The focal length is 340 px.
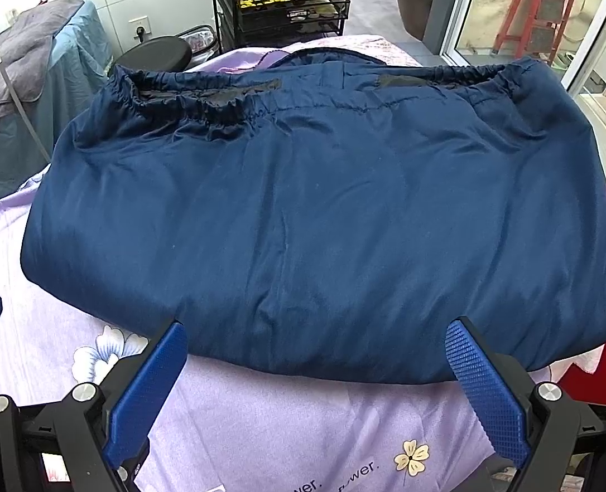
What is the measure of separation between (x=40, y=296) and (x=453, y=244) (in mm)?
538

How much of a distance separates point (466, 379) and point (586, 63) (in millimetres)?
1554

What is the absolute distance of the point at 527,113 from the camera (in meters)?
0.252

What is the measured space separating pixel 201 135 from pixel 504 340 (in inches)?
12.76

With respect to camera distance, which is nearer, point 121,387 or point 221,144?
point 121,387

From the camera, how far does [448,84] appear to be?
1.031ft

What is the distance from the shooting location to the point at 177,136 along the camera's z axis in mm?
315

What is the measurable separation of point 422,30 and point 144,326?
2.518 m

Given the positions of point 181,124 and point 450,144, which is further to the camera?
point 181,124

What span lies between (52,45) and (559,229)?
1146mm

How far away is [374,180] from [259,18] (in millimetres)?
818

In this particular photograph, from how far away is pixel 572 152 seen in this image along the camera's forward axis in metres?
0.214

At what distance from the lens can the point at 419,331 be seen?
0.698 ft

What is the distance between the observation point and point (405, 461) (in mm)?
291

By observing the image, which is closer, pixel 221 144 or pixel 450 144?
pixel 450 144

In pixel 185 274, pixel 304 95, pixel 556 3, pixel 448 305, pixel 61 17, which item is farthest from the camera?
pixel 556 3

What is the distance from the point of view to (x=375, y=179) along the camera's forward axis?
0.840 feet

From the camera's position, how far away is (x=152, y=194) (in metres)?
0.276

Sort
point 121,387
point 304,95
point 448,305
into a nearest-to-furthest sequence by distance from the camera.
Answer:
1. point 121,387
2. point 448,305
3. point 304,95

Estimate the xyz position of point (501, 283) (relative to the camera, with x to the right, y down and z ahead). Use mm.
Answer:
(134, 27, 205)

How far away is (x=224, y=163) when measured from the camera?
0.302 m

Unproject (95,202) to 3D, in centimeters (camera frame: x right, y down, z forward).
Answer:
(-18.9, -3.7, 27.0)

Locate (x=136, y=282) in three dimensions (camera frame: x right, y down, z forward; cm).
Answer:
(-12.7, 2.9, 24.1)
